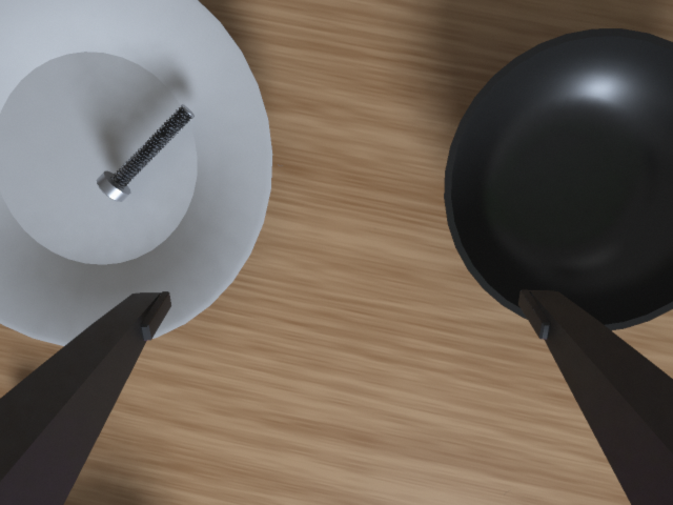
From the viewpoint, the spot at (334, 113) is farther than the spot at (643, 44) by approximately 4.3cm.
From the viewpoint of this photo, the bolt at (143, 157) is 24.1cm away.
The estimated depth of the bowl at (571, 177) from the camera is 24.4cm.
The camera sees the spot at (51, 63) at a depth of 25.0cm.
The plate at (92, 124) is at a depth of 25.3cm.
